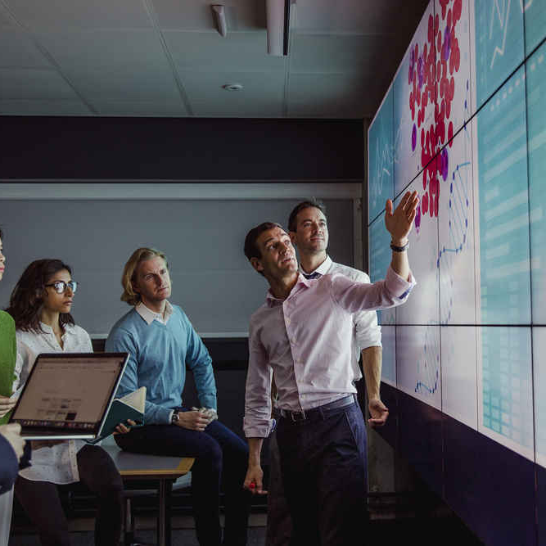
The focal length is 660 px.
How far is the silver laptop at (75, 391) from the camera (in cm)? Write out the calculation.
Opposite edges: (9, 421), (127, 354)
True size ~ 34.2 cm
Size in pixels = sqrt((127 - 9)**2 + (421 - 354)**2) = 136 px
Depth = focal length * true size / size in pixels = 660 * 34.2 / 136 = 166.0 cm
